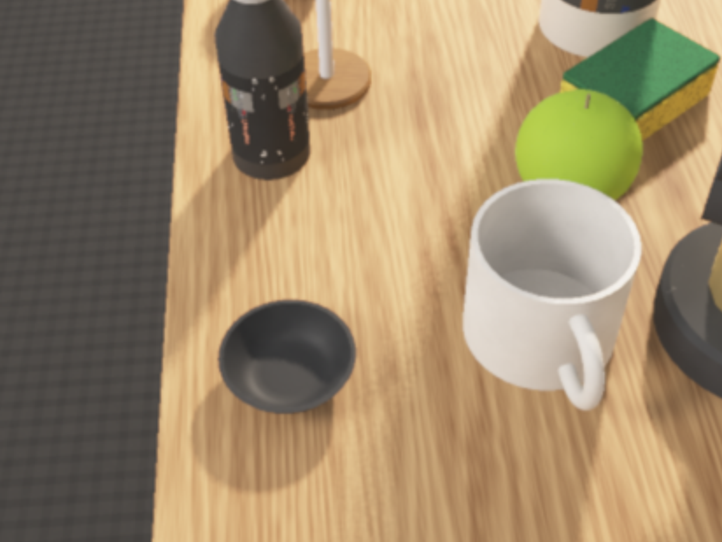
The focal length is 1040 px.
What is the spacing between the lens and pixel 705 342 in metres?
0.574

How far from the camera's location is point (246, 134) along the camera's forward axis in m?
0.680

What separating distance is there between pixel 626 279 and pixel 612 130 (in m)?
0.128

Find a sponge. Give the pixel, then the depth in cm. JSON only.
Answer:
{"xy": [649, 74], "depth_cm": 72.0}

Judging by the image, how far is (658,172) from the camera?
70.7cm

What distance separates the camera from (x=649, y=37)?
0.746 m

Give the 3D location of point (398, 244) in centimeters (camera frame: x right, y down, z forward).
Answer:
(2.4, -1.7, 66.9)

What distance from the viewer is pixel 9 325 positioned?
1558 mm

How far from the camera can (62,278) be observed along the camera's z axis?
1617 mm

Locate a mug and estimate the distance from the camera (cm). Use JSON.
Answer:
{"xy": [549, 262], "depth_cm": 64.2}

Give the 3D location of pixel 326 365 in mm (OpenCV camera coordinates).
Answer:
(-20, 55, 604)

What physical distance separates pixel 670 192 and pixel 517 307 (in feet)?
0.671

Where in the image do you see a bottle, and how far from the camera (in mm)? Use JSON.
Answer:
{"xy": [261, 74], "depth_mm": 638}

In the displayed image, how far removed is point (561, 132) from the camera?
63.7 centimetres

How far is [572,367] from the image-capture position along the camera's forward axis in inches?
22.75
